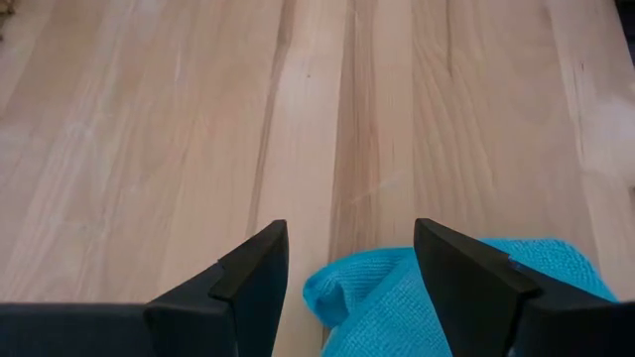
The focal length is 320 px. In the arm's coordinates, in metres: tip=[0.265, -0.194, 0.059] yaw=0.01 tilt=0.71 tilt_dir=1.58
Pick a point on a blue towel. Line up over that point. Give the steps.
Blue towel: pixel (367, 297)
Spot straight below the gripper: (340, 263)
Offset right in the image ~ 0.014 m
Offset up in the image ~ -0.019 m
Image right, in the arm's axes = (cos(yaw), sin(yaw)) = (cos(0.01), sin(0.01)) = (1.000, 0.010)
Image up, in the arm's axes = (-sin(yaw), cos(yaw)) = (-0.010, 1.000)
Move = offset right * image right + offset up * image up = 0.014 * (1.000, 0.010) + (-0.019) * (-0.010, 1.000) = (0.014, -0.019) m
New position = tip + move = (0.265, -0.194) + (0.014, -0.019) = (0.279, -0.213) m
Length of the move = sqrt(0.014**2 + (-0.019)**2) = 0.024 m
Lined up before moving (within 0.02 m)? 0.024 >= 0.02, so no
